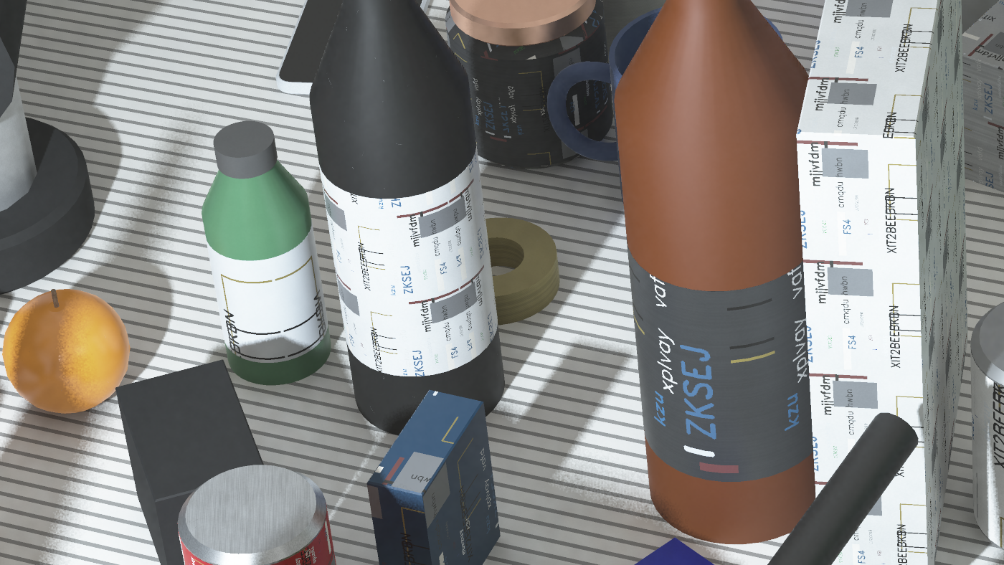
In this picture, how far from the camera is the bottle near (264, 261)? about 185 centimeters
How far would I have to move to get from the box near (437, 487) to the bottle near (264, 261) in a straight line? about 20 centimeters
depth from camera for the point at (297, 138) about 207 centimeters
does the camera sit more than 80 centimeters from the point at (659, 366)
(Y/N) Y
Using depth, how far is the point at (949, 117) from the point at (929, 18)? about 10 centimeters
